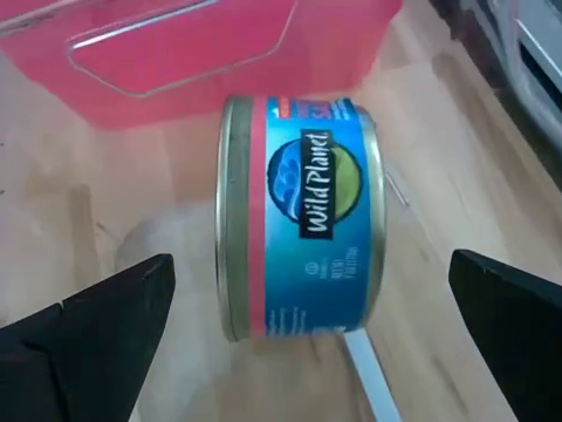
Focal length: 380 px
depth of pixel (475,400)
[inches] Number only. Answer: 5.9
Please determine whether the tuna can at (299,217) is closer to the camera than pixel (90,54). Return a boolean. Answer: true
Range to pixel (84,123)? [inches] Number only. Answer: 8.7
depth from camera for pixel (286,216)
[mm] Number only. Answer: 100
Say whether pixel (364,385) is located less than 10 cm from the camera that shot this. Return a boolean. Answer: false
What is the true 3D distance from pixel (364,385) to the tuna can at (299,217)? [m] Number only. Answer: 0.093
